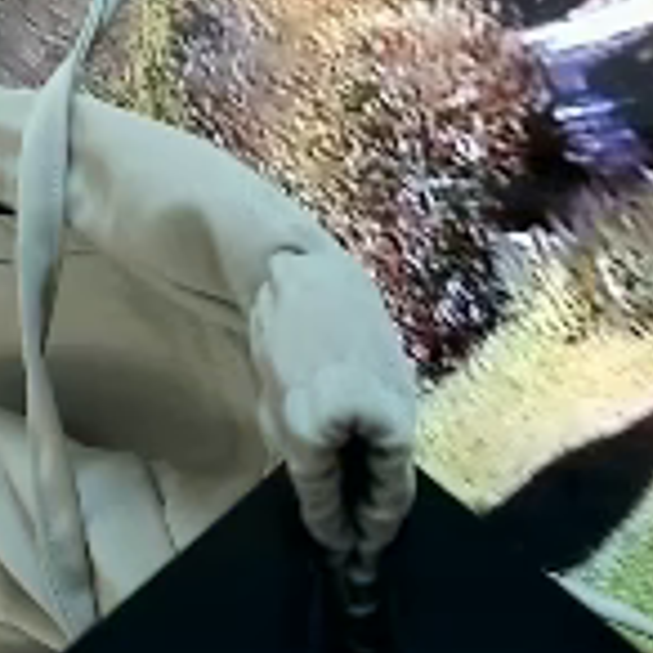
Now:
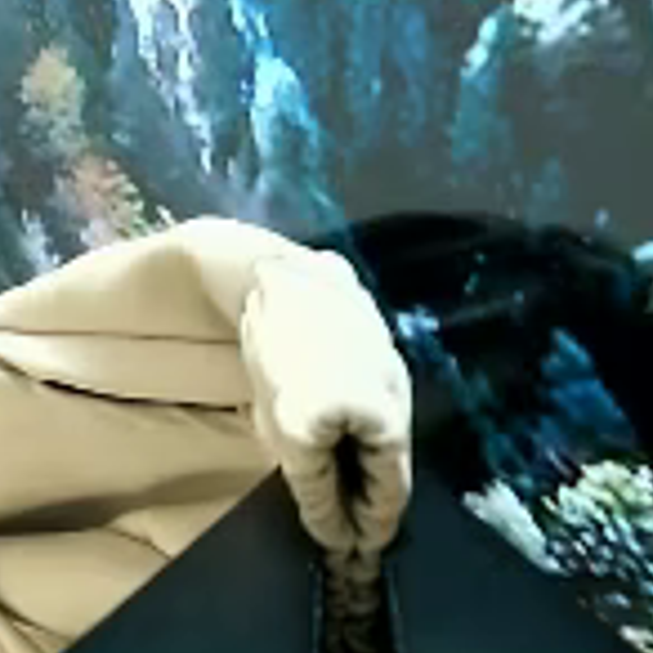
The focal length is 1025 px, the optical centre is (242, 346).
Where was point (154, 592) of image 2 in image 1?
on the gripper
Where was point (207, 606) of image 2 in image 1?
on the gripper
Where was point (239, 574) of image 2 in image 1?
on the gripper
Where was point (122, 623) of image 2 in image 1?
on the gripper
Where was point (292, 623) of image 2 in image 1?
on the gripper
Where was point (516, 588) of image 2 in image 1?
on the gripper
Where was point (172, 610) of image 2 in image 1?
on the gripper
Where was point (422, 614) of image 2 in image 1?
on the gripper
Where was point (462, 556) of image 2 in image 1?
on the gripper
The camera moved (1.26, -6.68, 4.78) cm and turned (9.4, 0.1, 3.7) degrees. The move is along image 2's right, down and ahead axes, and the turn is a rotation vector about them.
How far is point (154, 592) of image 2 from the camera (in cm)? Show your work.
Match in image 1: it moves with the camera, so can't triangulate
Estimated depth ~ 11.2 cm
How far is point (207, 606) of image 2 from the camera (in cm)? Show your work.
Match in image 1: it moves with the camera, so can't triangulate
Estimated depth ~ 10.9 cm
